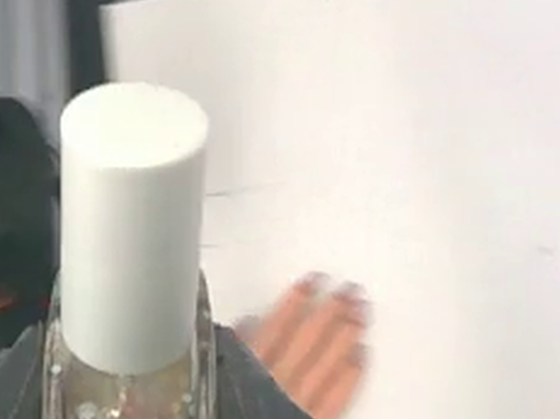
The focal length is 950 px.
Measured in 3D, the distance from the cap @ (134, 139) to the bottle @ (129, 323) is 0.021 m.
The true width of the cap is 0.015 m.
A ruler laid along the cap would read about 0.032 m.
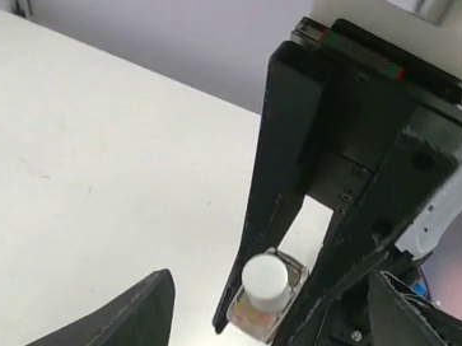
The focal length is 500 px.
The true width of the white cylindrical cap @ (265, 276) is 0.017 m.
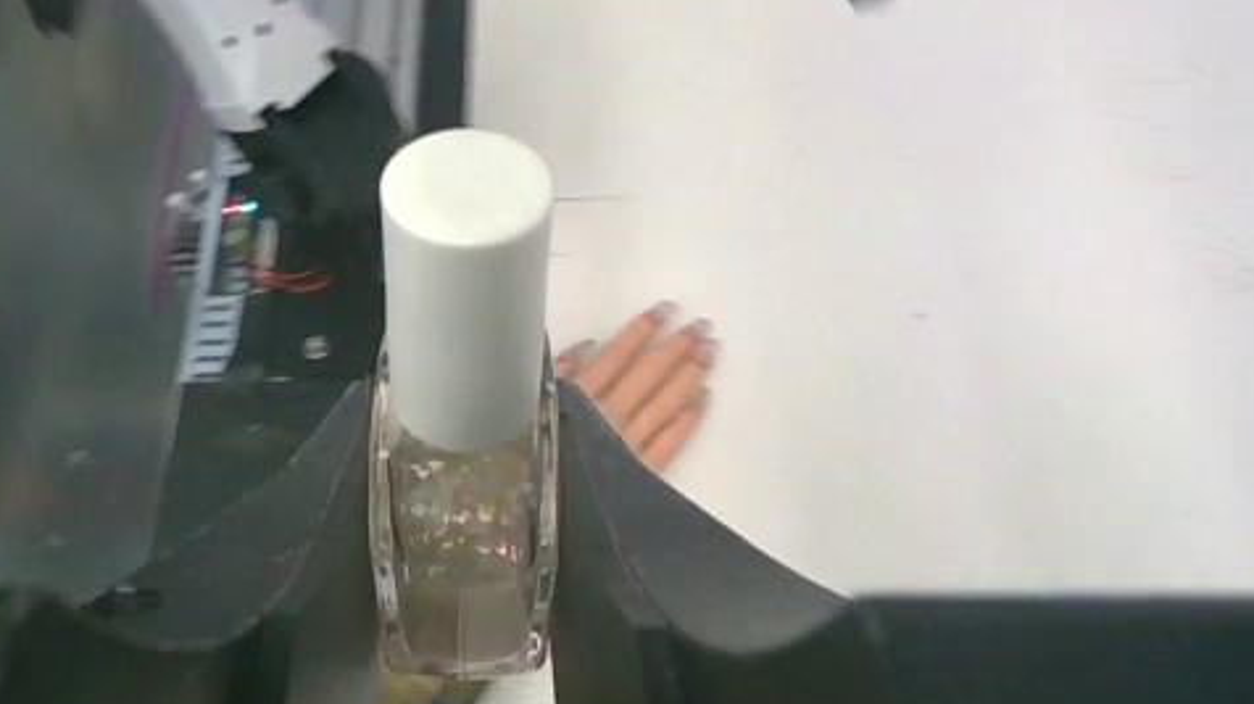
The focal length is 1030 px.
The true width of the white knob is 0.015 m.
